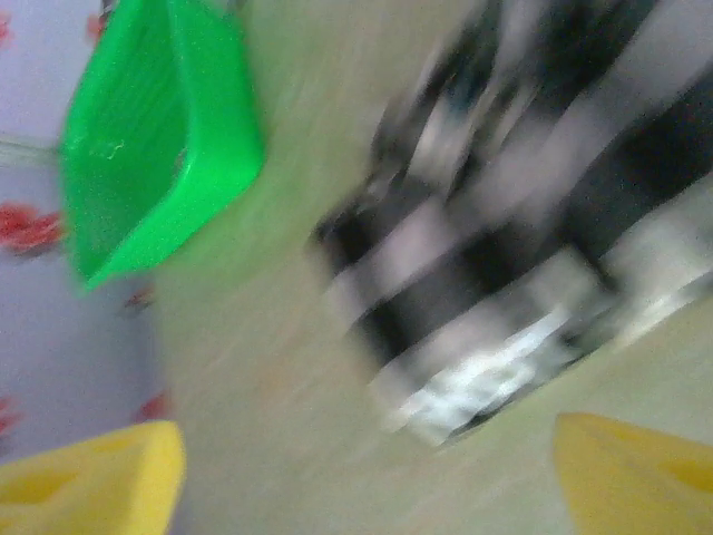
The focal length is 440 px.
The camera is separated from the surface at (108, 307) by 672 mm.
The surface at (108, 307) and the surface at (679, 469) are 749 mm apart.
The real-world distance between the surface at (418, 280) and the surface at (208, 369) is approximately 337 mm.
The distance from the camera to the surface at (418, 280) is 256 mm.
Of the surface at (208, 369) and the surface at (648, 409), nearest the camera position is the surface at (648, 409).
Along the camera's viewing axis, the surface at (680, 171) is 165 mm out.
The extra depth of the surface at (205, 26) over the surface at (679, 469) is 352 mm.
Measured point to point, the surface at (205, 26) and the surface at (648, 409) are 475 mm apart.
